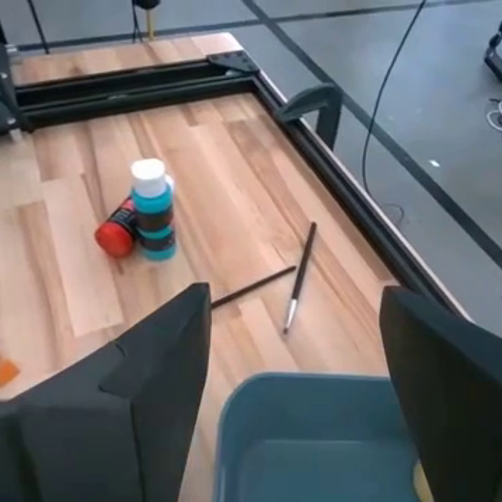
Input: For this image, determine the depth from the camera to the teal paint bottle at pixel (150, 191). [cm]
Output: 36.9 centimeters
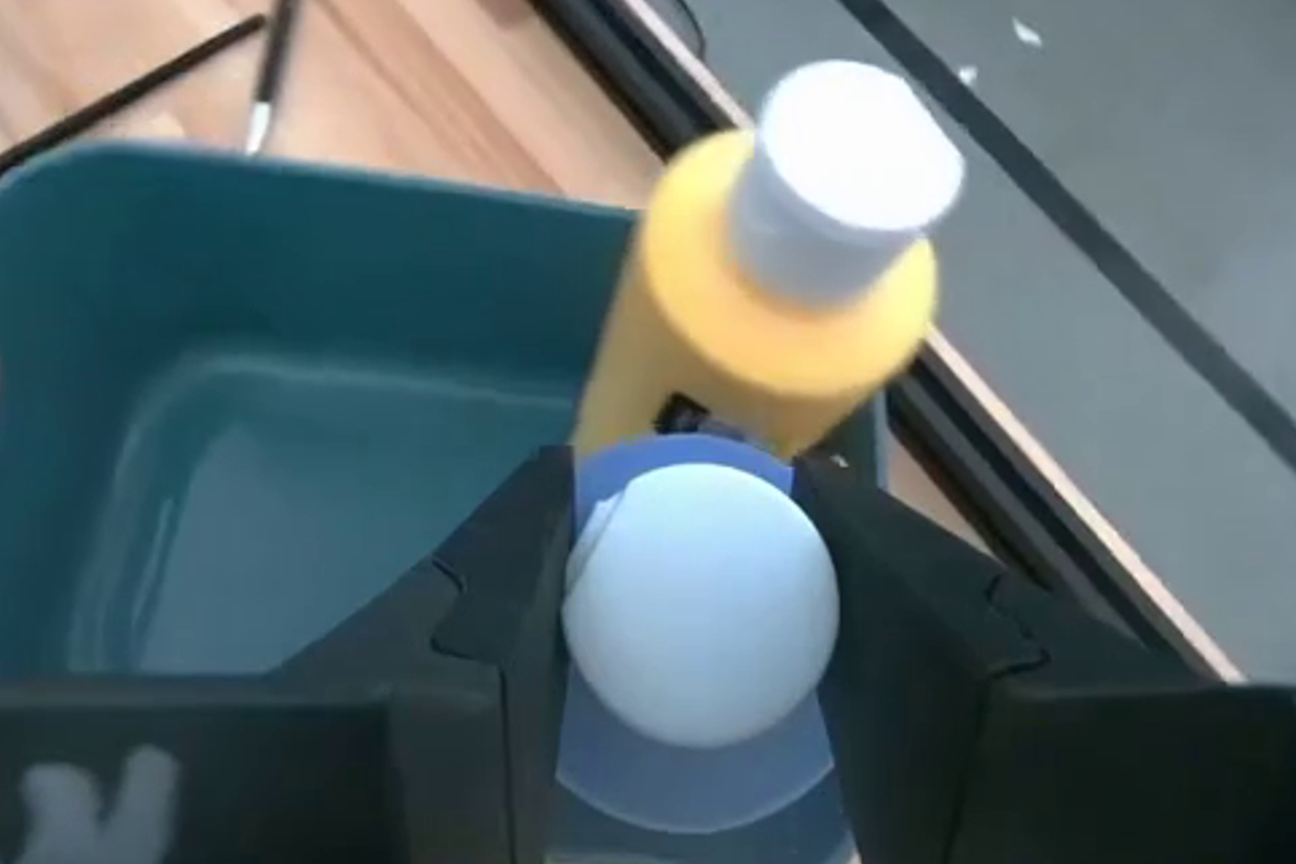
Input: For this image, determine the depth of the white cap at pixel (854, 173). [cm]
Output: 11.4 centimeters
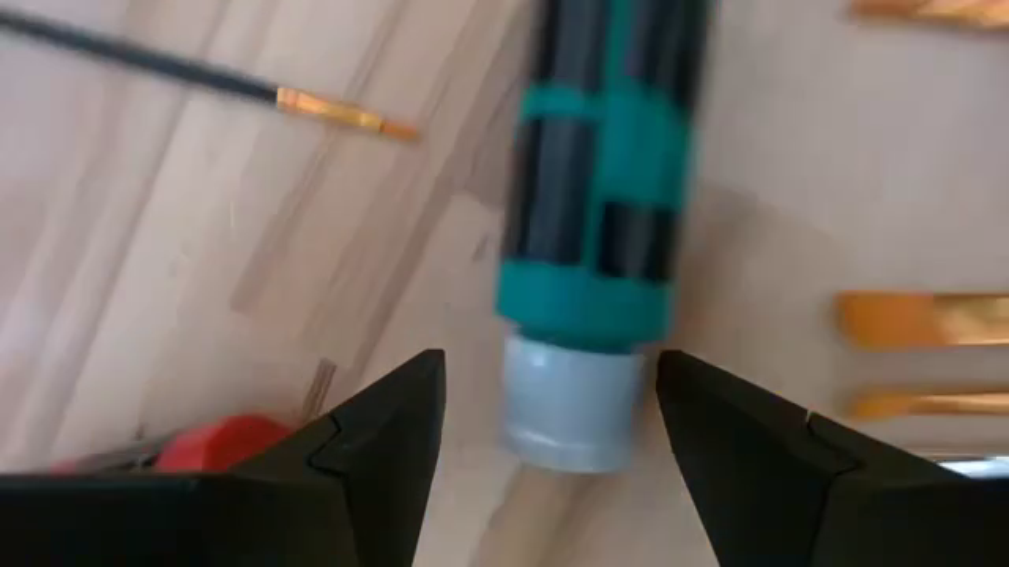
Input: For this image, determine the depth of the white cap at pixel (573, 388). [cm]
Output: 9.3 centimeters
